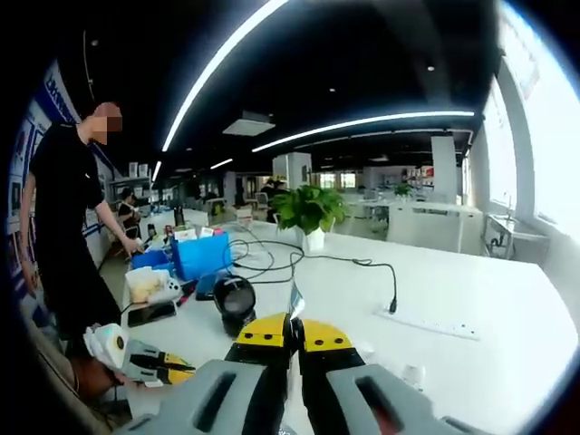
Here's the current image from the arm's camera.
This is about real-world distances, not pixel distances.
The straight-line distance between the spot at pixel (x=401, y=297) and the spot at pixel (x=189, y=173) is 6.4 m.
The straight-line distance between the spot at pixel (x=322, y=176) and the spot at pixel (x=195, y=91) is 4.2 m.
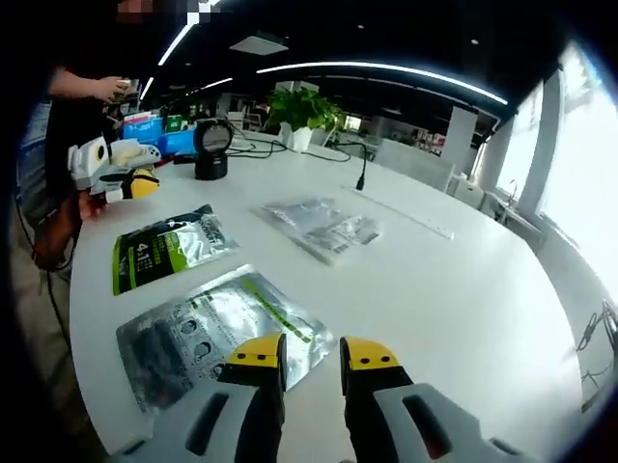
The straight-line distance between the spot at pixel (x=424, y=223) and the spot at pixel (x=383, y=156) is 0.8 m.
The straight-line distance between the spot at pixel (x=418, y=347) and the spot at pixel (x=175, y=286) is 0.2 m.
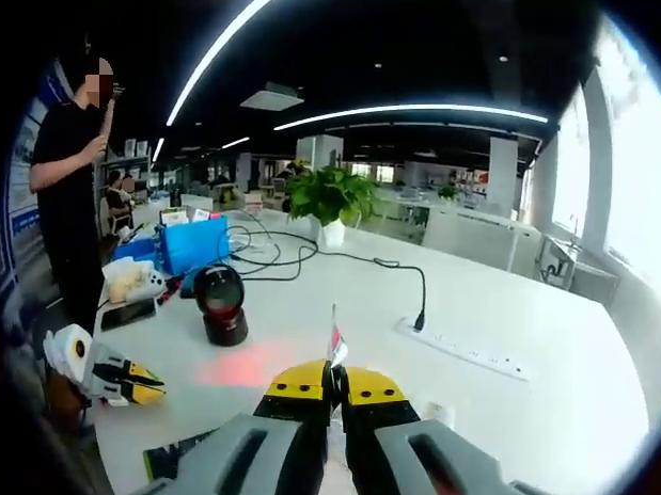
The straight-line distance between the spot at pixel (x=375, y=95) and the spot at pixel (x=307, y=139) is 2.4 m.
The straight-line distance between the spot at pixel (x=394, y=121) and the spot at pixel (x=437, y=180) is 1.8 m.
